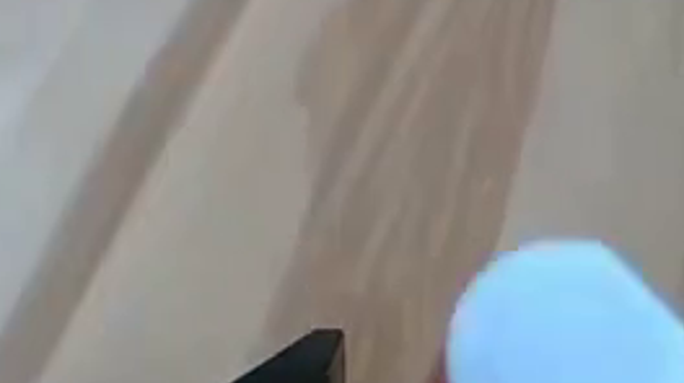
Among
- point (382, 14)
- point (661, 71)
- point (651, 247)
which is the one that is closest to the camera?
point (651, 247)

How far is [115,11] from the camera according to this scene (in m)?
0.258

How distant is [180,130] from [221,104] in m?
0.013

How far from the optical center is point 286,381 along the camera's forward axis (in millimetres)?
89

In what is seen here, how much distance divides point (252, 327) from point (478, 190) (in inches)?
2.55

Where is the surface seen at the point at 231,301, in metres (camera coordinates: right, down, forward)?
(-0.026, 0.027, 0.206)

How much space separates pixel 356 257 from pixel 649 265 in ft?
0.232

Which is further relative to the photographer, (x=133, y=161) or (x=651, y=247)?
(x=133, y=161)

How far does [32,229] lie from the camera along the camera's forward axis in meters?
0.224

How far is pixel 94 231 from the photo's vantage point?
0.221 m

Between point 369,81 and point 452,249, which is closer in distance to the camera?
point 452,249

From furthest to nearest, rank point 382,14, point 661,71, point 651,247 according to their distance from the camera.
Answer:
point 382,14 → point 661,71 → point 651,247

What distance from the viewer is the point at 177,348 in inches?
7.96

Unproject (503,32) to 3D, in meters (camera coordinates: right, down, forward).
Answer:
(0.046, -0.044, 0.234)

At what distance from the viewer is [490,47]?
0.762 feet

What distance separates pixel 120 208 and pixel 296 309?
5.6 cm

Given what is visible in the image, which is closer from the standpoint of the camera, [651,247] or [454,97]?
[651,247]

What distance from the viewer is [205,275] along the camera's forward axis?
0.210 meters

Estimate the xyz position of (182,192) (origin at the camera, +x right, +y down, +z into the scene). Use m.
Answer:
(-0.040, 0.001, 0.223)

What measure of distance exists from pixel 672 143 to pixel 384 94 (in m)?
0.077

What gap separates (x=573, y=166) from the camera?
0.689 feet

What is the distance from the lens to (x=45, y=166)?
0.234 meters

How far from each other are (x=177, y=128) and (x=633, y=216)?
0.399 ft
